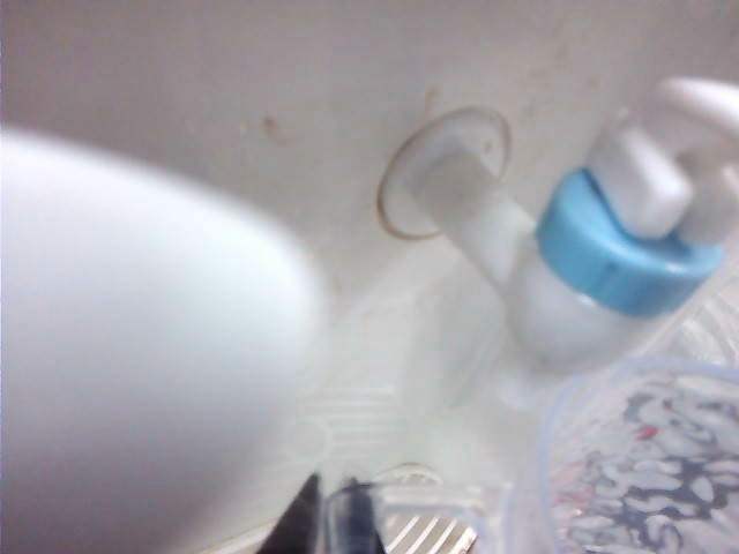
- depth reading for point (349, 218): 11 cm
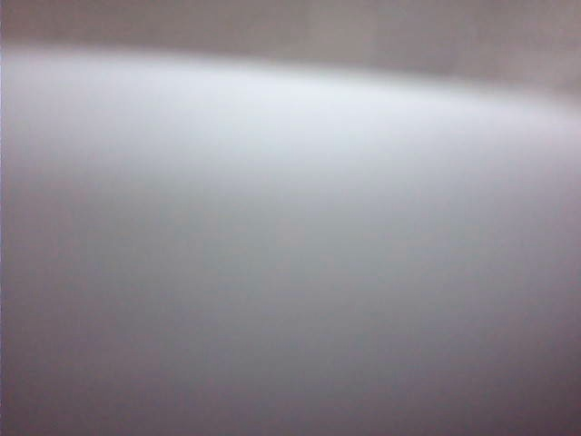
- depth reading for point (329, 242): 4 cm
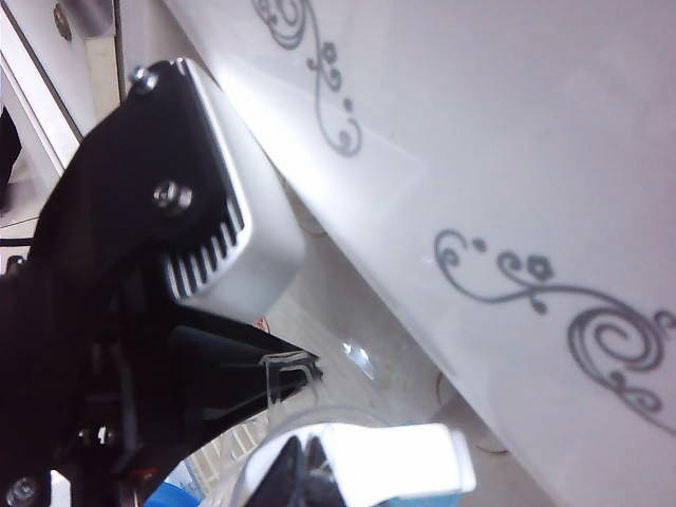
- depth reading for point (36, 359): 12 cm
